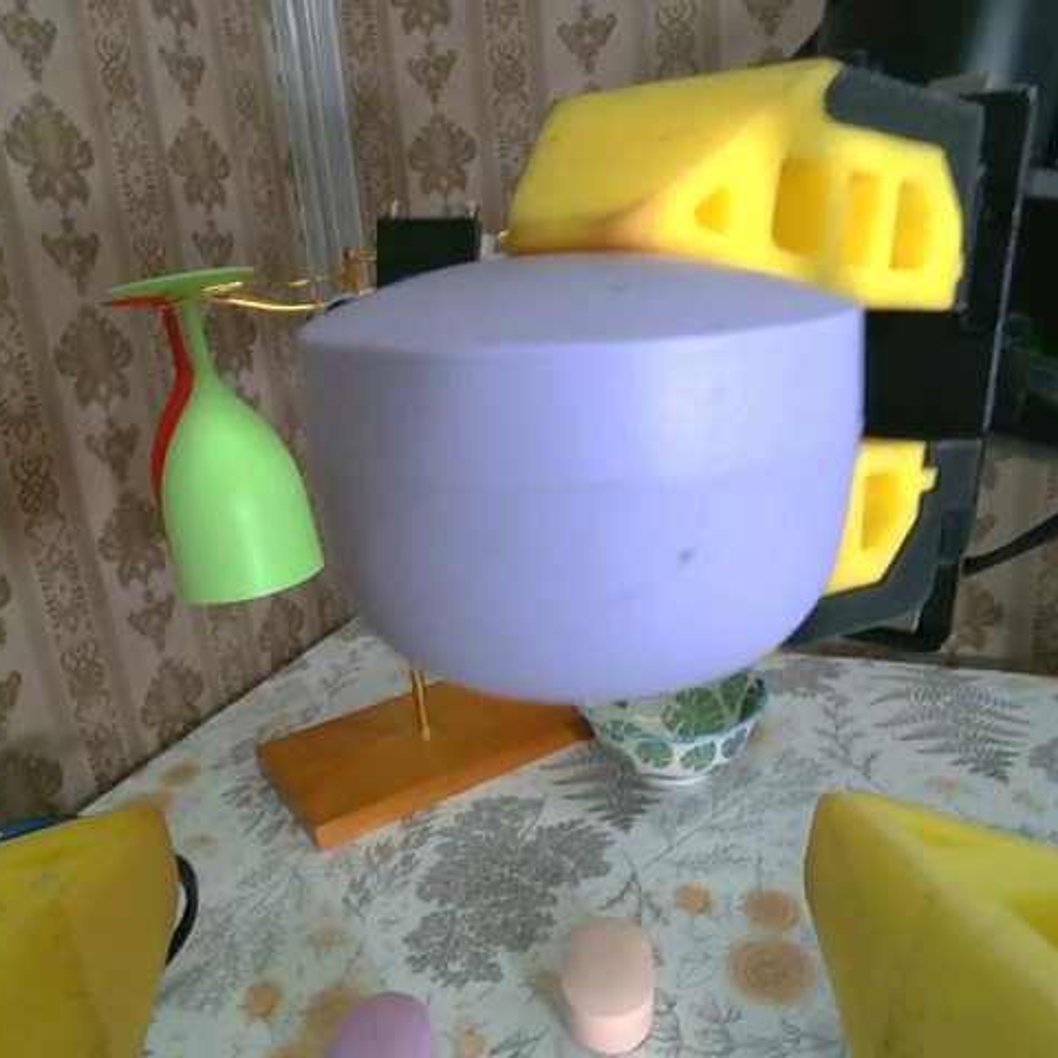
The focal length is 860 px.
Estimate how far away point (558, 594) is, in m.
0.068
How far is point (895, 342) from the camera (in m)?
0.134
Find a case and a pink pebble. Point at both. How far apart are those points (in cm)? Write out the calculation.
Case: pixel (587, 472), depth ~ 6.3 cm
Pink pebble: pixel (609, 984), depth ~ 36.7 cm
Offset in the image plane ~ 20.5 cm
Depth offset = 36.7 - 6.3 = 30.4 cm
Distance = sqrt(offset in the image plane**2 + depth offset**2) = sqrt(20.5**2 + 30.4**2) = 36.7 cm
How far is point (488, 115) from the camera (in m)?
0.741
